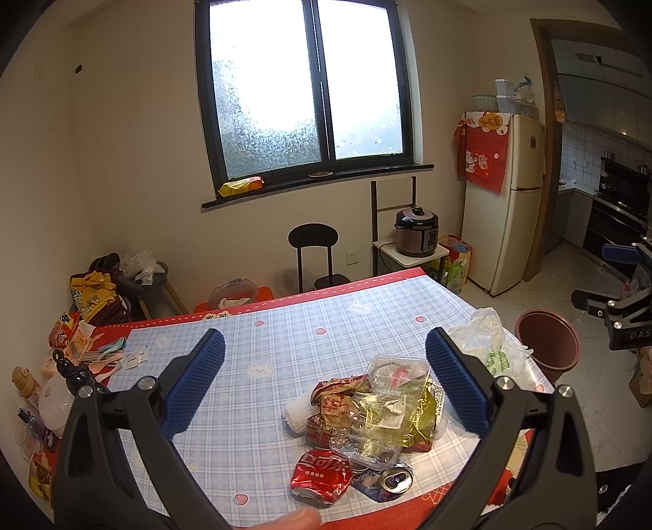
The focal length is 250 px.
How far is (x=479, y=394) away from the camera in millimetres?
64

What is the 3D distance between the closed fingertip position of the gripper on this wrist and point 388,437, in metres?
0.288

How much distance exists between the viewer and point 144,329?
0.681m

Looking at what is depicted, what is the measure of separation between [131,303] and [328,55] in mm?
1875

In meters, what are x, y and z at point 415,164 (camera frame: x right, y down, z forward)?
(0.661, -0.718, 1.687)

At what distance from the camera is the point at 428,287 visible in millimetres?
751

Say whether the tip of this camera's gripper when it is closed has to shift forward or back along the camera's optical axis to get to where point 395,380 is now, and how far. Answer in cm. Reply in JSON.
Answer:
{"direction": "forward", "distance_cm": 26.3}

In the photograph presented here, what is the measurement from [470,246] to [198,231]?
1968 mm

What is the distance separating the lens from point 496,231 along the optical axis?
4.936 feet

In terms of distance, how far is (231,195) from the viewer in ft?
4.266

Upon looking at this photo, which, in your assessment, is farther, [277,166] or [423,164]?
[423,164]

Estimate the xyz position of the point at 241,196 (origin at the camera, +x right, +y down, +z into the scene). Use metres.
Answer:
(-0.475, -0.361, 1.317)

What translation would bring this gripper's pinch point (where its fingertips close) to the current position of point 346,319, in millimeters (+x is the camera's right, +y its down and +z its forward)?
(56, 124, 549)

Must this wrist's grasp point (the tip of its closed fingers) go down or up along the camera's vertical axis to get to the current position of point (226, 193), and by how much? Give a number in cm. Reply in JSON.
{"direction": "up", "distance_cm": 40.9}

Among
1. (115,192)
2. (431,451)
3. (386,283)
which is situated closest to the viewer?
(431,451)

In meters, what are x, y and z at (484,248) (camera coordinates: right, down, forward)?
(1.221, -0.102, 1.661)

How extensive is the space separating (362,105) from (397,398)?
1711 mm

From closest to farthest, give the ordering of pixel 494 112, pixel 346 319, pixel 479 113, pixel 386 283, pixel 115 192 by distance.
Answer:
1. pixel 346 319
2. pixel 386 283
3. pixel 115 192
4. pixel 494 112
5. pixel 479 113

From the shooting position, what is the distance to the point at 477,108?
1.329 m

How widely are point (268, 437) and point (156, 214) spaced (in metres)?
1.318

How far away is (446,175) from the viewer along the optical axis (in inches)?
69.30

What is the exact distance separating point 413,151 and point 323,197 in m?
0.842

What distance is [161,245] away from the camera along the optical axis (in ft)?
4.103

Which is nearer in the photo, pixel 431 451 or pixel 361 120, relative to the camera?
pixel 431 451

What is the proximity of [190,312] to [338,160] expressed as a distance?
140.6cm

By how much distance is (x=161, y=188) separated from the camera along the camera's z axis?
114.8 centimetres

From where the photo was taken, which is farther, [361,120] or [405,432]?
[361,120]
